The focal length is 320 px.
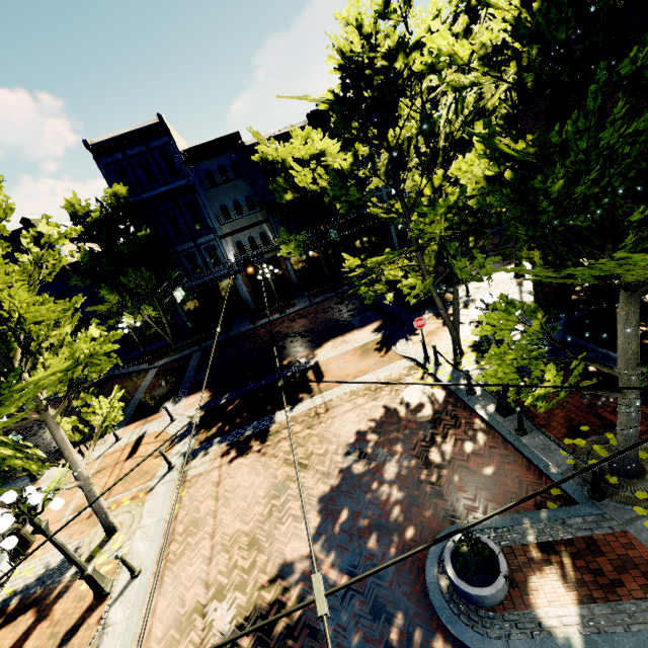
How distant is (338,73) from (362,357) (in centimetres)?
1027

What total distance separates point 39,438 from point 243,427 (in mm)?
13971

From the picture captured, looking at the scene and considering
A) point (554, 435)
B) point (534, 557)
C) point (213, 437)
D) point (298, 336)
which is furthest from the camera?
point (298, 336)

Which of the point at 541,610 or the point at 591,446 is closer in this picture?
the point at 541,610

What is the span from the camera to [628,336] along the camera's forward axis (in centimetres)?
535

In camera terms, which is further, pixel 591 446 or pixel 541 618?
pixel 591 446

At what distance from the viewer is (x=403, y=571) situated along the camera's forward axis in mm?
6637

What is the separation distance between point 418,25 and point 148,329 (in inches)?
1033

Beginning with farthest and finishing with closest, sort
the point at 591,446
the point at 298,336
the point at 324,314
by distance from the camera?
the point at 324,314 > the point at 298,336 > the point at 591,446

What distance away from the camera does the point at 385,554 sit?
7.04m

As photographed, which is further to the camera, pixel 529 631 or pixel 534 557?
pixel 534 557

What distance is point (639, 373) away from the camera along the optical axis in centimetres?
556

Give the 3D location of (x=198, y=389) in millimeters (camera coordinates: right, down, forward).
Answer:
(-6615, 3455, 17141)

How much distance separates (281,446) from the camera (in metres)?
11.2

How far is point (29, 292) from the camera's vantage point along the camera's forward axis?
317 inches

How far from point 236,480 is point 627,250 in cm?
1091

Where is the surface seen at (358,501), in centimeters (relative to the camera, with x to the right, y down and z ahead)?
(90, 458, 835)

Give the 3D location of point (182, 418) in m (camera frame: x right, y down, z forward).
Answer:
(-6.48, 4.35, 14.88)

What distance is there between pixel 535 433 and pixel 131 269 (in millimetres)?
22696

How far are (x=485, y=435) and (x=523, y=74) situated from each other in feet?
26.3

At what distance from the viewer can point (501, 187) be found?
16.4 ft

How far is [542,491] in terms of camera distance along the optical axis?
88.7 inches

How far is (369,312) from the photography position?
18781 mm
